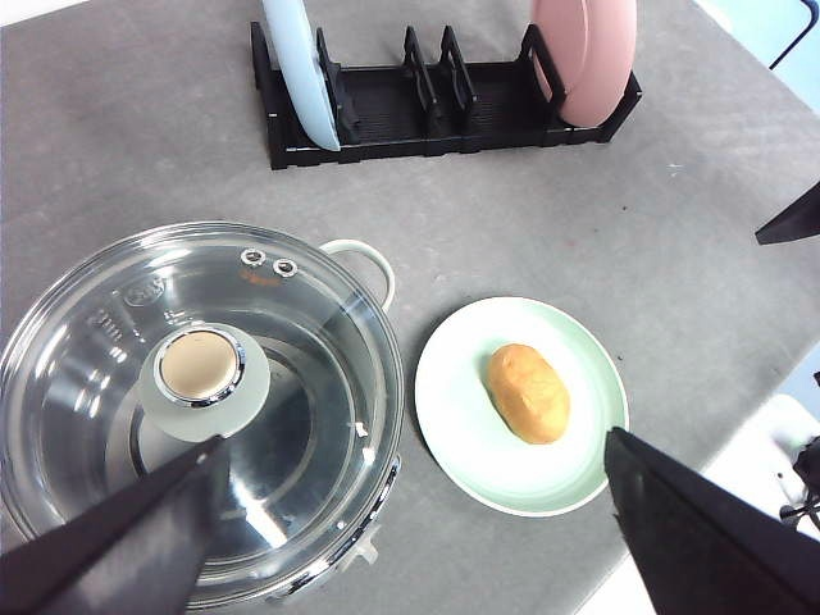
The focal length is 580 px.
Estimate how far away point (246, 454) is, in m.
0.460
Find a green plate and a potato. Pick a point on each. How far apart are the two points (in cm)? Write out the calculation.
Green plate: pixel (522, 479), depth ≈ 52.7 cm
Potato: pixel (531, 396), depth ≈ 50.9 cm
Difference across the image ≈ 7.8 cm
Depth difference = 52.7 - 50.9 = 1.8 cm
Total distance = √(difference across the image² + depth difference²) = √(7.8² + 1.8²) = 8.0 cm
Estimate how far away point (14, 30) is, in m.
0.621
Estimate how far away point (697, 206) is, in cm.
71.3
